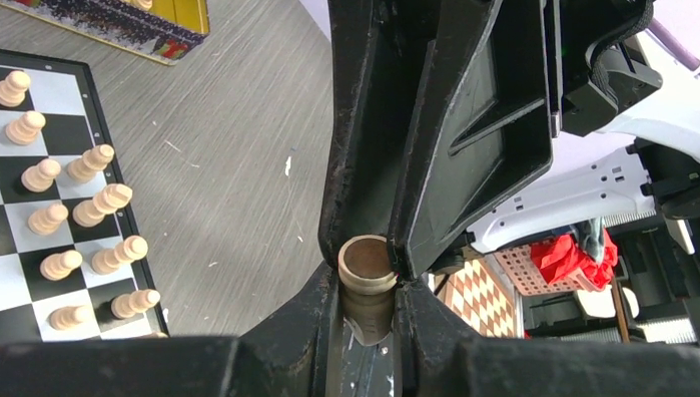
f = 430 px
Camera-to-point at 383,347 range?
Estimated at 54.7 cm.
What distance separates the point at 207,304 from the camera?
I'd say 38.2 cm.
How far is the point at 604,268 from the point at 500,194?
About 101.4 cm.
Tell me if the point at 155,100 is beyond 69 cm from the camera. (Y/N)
N.
